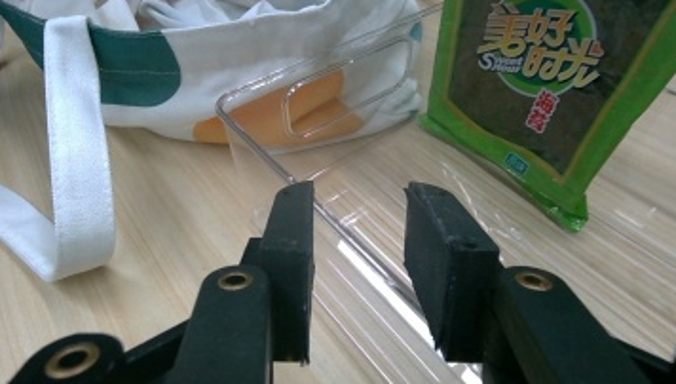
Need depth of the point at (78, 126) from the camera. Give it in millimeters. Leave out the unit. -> 187
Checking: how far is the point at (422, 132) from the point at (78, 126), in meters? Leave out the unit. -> 0.196
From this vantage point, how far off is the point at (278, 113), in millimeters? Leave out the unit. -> 225
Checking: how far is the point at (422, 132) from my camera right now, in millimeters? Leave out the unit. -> 273
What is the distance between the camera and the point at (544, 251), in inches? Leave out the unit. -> 8.3
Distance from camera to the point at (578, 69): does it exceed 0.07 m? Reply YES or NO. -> YES.
